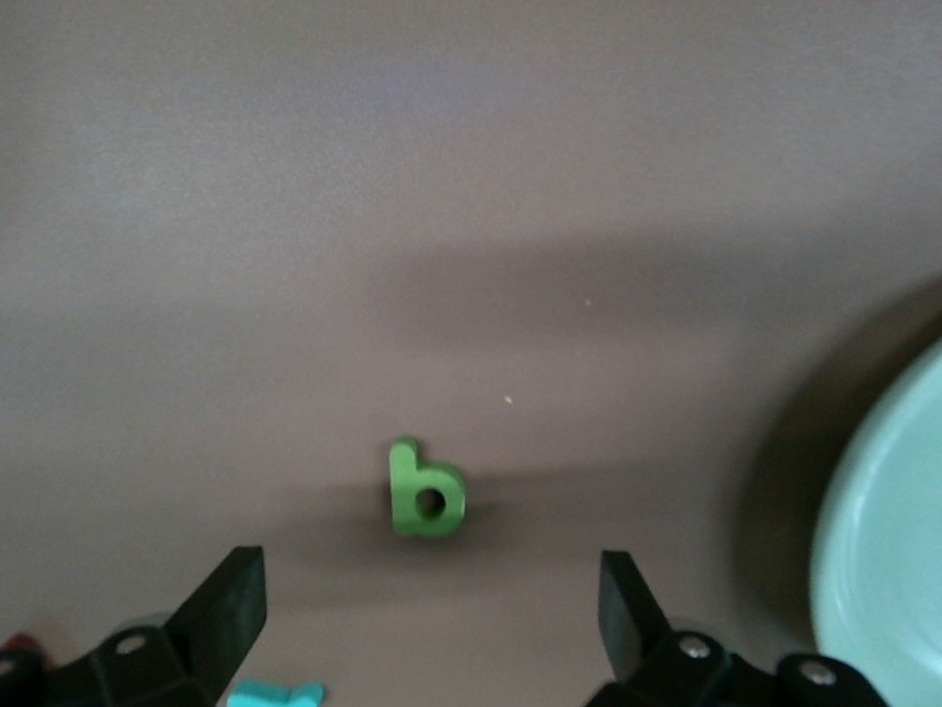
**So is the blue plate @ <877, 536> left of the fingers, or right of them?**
right

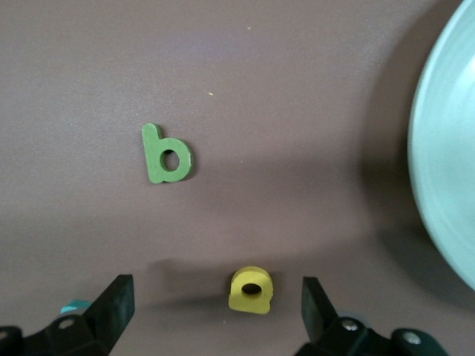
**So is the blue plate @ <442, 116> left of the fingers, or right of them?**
right

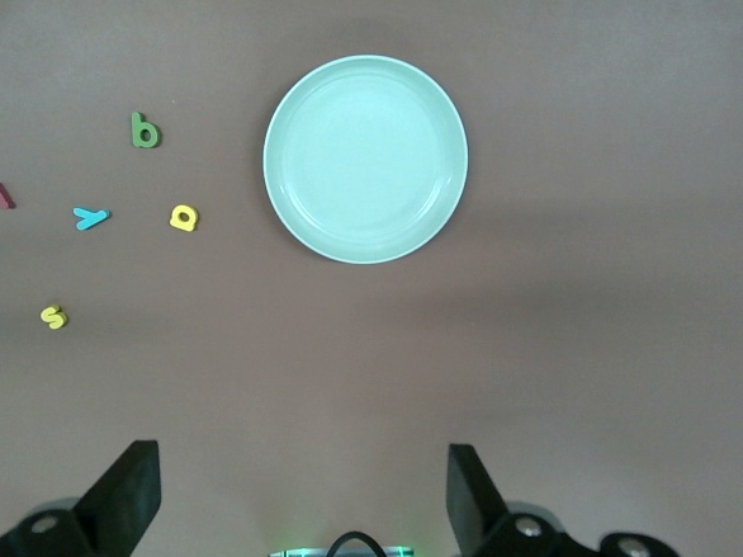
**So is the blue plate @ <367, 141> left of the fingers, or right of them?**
right

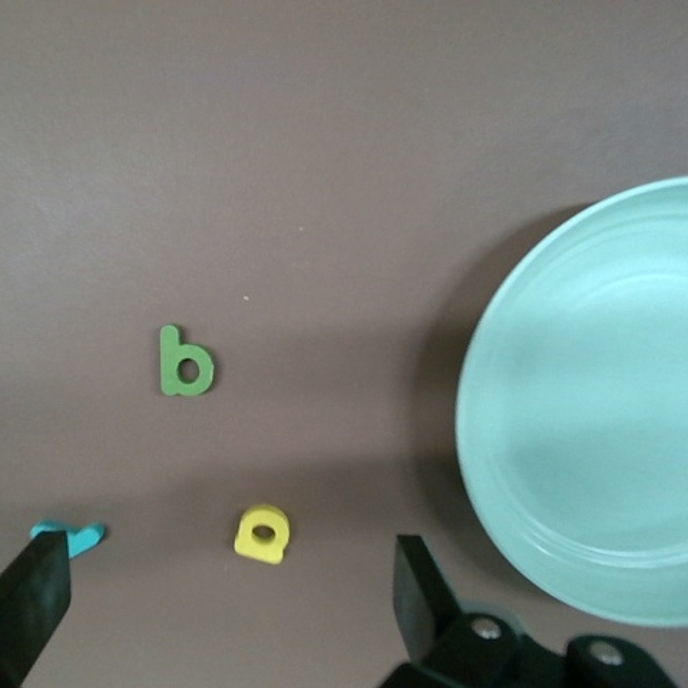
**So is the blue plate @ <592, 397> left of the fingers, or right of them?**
right

